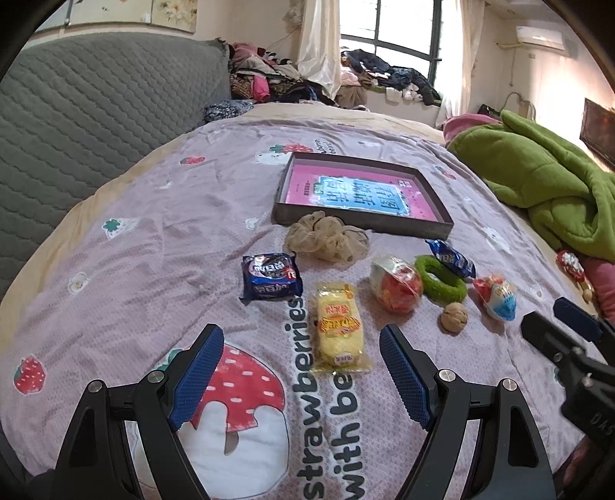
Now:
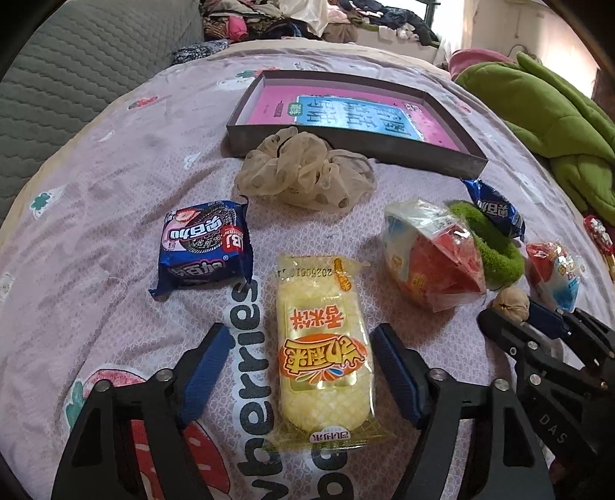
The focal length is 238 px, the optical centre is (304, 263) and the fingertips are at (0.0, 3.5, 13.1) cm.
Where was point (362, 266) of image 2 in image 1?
[358, 289]
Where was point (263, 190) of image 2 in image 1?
[304, 249]
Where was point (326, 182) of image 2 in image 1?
[340, 246]
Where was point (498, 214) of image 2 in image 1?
[449, 261]
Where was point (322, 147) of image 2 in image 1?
[339, 225]
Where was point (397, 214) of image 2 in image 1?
[377, 263]
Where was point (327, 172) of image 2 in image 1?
[341, 241]
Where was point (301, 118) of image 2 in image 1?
[322, 197]
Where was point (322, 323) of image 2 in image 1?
[339, 311]
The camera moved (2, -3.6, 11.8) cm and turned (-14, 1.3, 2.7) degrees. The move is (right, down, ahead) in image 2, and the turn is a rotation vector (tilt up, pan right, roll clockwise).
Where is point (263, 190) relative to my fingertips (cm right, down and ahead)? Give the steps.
Match in image 1: (304, 249)
Lens distortion: too large to triangulate
Depth ≈ 14.9 cm
Right of the camera ≈ -2.7 cm
Down from the camera ≈ -4.8 cm
Offset = (right, down, depth) - fingertips = (-2.7, -4.8, 14.9) - (0.0, 3.5, 13.1) = (-2.7, -8.3, 1.8) cm
Is that point where the fingertips would close? no
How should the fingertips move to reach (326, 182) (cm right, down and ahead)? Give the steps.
Match in image 1: (340, 246)
Lens distortion: small
Corrected for the turn = (340, 246) rotated by (14, -1.3, -2.7) degrees = (334, 184)
Shift in x = 334 - 326 = 8 px, too small to triangulate
Depth ≈ 14.4 cm
Right of the camera ≈ 1.4 cm
Down from the camera ≈ -5.1 cm
Offset = (right, down, depth) - fingertips = (1.4, -5.1, 14.4) - (0.0, 3.5, 13.1) = (1.4, -8.6, 1.3) cm
Is that point where the fingertips would close? no
